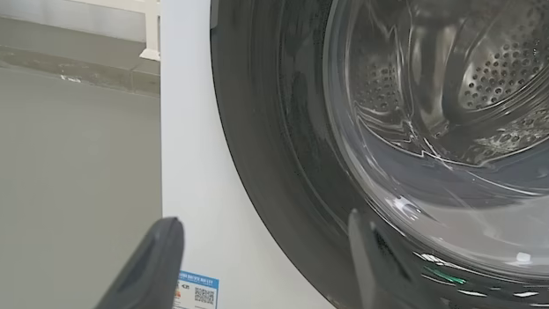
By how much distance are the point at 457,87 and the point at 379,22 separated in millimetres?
100

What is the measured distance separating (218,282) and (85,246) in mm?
304

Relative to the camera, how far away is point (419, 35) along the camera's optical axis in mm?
380

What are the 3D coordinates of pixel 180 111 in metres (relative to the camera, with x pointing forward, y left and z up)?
(0.409, 0.090, 0.041)

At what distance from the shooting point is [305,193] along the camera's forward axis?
1.313 feet

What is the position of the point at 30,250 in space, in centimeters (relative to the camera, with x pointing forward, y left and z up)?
(68.0, 38.7, -15.3)

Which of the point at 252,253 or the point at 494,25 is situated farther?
the point at 252,253

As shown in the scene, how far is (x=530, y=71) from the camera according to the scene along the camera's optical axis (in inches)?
14.88

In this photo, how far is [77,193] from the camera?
0.814 meters

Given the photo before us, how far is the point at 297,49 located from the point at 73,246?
0.541 metres

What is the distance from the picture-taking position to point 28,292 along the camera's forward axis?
61.4 cm

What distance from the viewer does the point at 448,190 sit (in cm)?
43.2

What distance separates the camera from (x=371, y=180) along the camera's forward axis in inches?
16.55

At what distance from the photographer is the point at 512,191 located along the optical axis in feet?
1.359

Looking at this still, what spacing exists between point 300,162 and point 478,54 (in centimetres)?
18.7

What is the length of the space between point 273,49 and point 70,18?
3.305ft

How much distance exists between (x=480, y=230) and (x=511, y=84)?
0.490 feet

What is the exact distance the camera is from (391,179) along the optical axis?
426 mm

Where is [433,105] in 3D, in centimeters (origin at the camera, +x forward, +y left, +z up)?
(41.1, -15.2, 4.7)
